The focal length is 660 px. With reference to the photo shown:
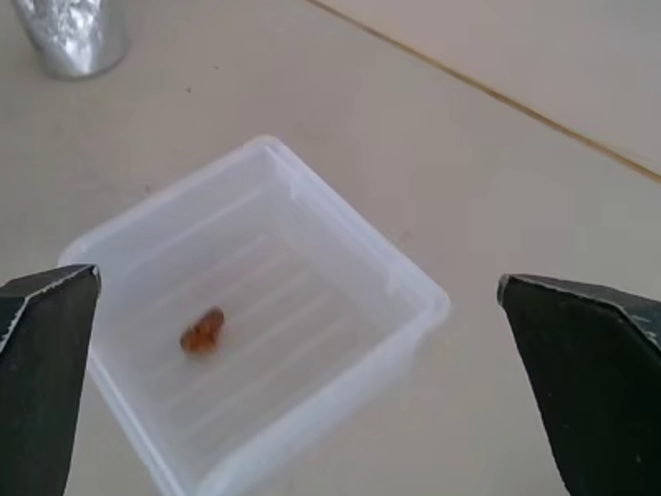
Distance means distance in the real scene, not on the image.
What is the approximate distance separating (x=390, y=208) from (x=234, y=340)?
8.8 cm

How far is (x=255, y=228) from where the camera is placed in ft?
0.909

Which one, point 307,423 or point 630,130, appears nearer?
point 307,423

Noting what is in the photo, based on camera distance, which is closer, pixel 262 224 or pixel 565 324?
pixel 565 324

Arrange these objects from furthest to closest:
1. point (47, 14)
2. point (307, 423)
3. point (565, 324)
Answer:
point (47, 14)
point (307, 423)
point (565, 324)

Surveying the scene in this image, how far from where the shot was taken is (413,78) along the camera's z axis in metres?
0.334

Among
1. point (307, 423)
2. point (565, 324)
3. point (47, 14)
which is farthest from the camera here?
point (47, 14)

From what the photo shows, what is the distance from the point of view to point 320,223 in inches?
10.96

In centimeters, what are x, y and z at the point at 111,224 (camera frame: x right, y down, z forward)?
(-9.3, -1.0, 27.2)

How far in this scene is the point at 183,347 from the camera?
243mm

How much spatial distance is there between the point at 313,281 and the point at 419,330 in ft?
0.157

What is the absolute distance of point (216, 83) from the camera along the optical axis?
33.0 centimetres

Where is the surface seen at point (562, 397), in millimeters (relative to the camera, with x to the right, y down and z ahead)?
(30, 20, 92)

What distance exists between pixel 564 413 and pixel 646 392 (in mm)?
18

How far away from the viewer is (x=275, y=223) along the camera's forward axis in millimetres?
278

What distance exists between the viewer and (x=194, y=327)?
24.6 cm

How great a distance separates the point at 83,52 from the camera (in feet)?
1.064

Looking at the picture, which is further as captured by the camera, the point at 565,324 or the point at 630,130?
the point at 630,130

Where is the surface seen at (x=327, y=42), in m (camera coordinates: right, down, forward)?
(-0.002, -0.110, 0.351)

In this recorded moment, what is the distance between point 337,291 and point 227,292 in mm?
43

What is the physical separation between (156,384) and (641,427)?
0.190 metres

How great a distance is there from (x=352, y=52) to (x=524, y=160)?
0.106 metres

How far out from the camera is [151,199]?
0.280 meters
